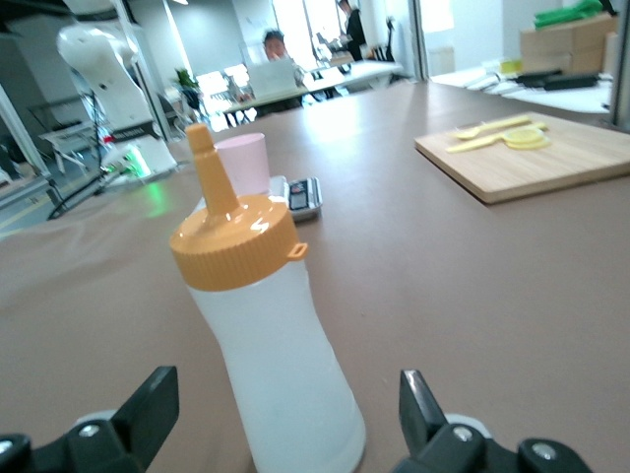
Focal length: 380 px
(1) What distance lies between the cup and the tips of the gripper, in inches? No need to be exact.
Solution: 17
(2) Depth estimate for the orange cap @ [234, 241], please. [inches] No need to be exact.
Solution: 6
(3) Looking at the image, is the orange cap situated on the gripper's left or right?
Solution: left
